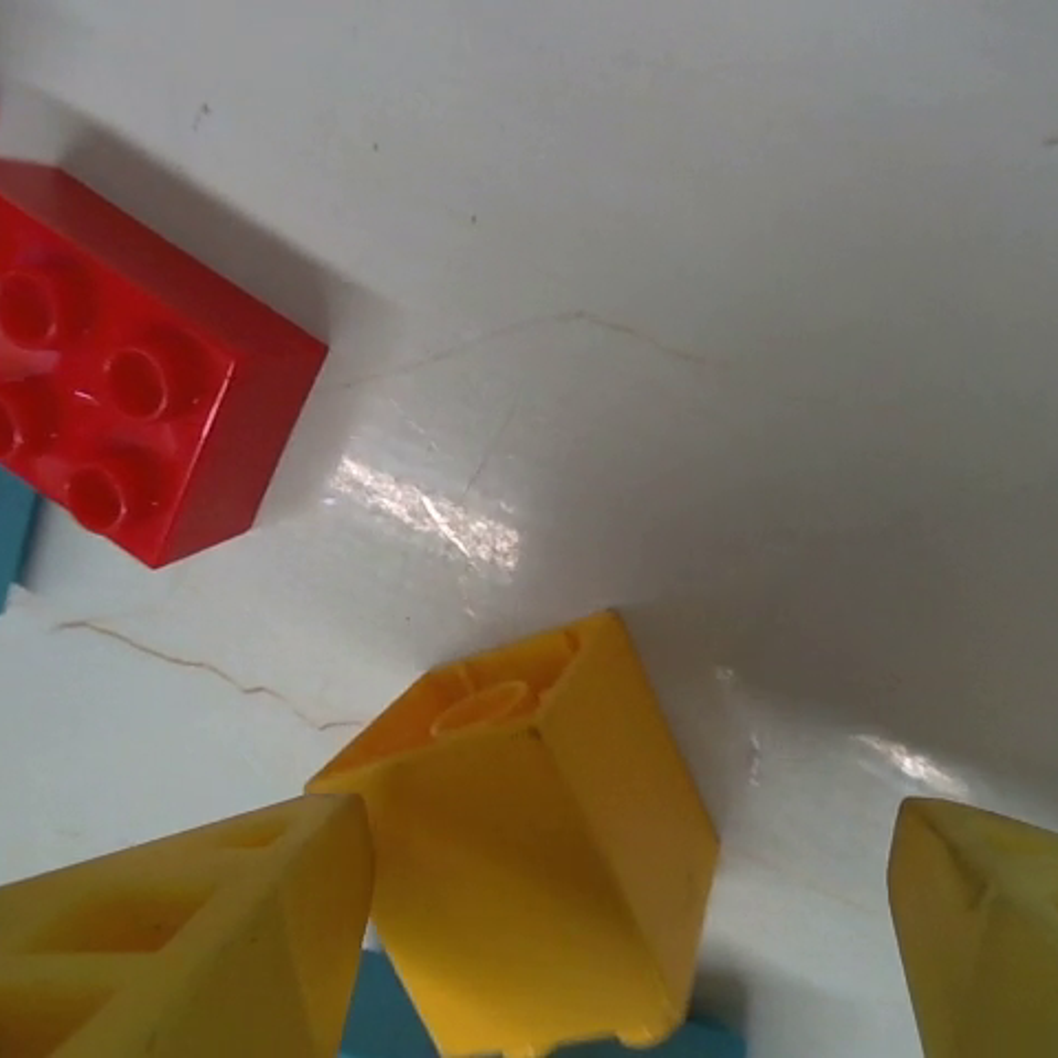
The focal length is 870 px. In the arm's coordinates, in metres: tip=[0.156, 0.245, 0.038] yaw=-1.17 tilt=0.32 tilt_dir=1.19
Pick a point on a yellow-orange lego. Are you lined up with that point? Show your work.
Yellow-orange lego: at (543, 827)
Going straight down, the gripper lands at: (632, 838)
Error right in the picture ≈ -0.008 m
Error up in the picture ≈ 0.004 m
Picture right, in the arm's axes = (cos(yaw), sin(yaw)) = (cos(-1.17), sin(-1.17)) = (0.390, -0.921)
Picture up, in the arm's axes = (-sin(yaw), cos(yaw)) = (0.921, 0.390)
Move = error right × picture right + error up × picture up = -0.008 × (0.390, -0.921) + 0.004 × (0.921, 0.390) = (0.001, 0.009) m
Goal = tip + move = (0.156, 0.245) + (0.001, 0.009) = (0.157, 0.254) m
Distance to move = √(0.001² + 0.009²) = 0.009 m
Lined up (within 0.02 m)? 0.009 < 0.02, so yes
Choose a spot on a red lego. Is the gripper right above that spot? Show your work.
Red lego: at (91, 358)
Going straight down, the gripper lands at: (632, 838)
Error right in the picture ≈ -0.069 m
Error up in the picture ≈ 0.050 m
Picture right, in the arm's axes = (cos(yaw), sin(yaw)) = (cos(-1.17), sin(-1.17)) = (0.390, -0.921)
Picture up, in the arm's axes = (-sin(yaw), cos(yaw)) = (0.921, 0.390)
Move = error right × picture right + error up × picture up = -0.069 × (0.390, -0.921) + 0.050 × (0.921, 0.390) = (0.019, 0.083) m
Goal = tip + move = (0.156, 0.245) + (0.019, 0.083) = (0.175, 0.328) m
Distance to move = √(0.019² + 0.083²) = 0.085 m
Lined up (within 0.02 m)? 0.085 ≥ 0.02, so no
